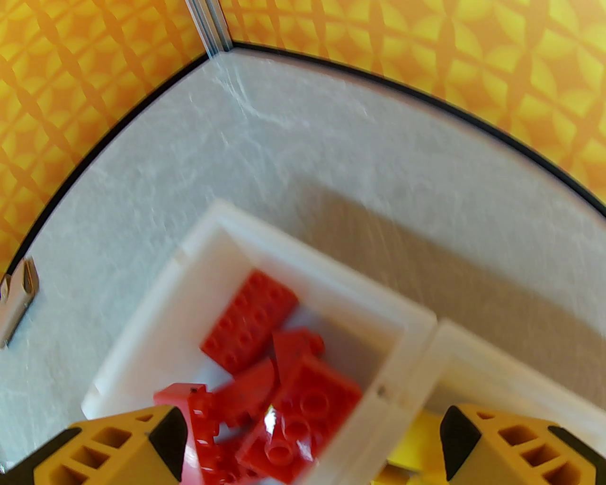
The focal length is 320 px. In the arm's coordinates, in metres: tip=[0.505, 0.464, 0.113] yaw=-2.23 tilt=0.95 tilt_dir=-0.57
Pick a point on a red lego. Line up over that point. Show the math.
Red lego: pixel (262, 305)
Going straight down, the gripper lands at: (323, 415)
Error right in the image ≈ -0.038 m
Error up in the image ≈ 0.065 m
Image right, in the arm's axes = (cos(yaw), sin(yaw)) = (cos(-2.23), sin(-2.23)) = (-0.612, -0.790)
Image up, in the arm's axes = (-sin(yaw), cos(yaw)) = (0.790, -0.612)
Move = error right · image right + error up · image up = -0.038 · (-0.612, -0.790) + 0.065 · (0.790, -0.612) = (0.075, -0.010) m
Target = tip + move = (0.505, 0.464) + (0.075, -0.010) = (0.580, 0.454) m
Length of the move = √(0.075² + (-0.010)²) = 0.076 m
Lined up before moving (within 0.02 m)? 0.076 ≥ 0.02, so no
